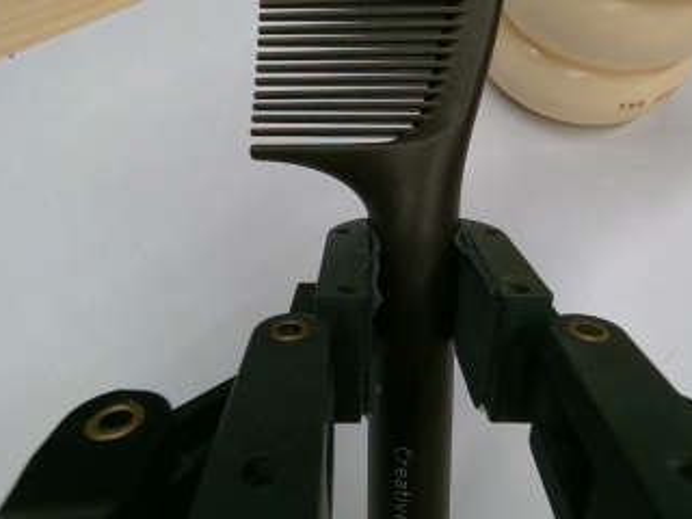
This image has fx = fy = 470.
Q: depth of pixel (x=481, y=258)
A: About 9.0cm.
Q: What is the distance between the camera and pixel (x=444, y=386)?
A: About 10.1cm.
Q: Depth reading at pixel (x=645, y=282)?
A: About 18.1cm.
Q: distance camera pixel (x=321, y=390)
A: About 6.1cm.
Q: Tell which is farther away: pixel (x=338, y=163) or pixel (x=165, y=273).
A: Pixel (x=165, y=273).
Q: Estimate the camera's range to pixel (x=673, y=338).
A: About 17.0cm.
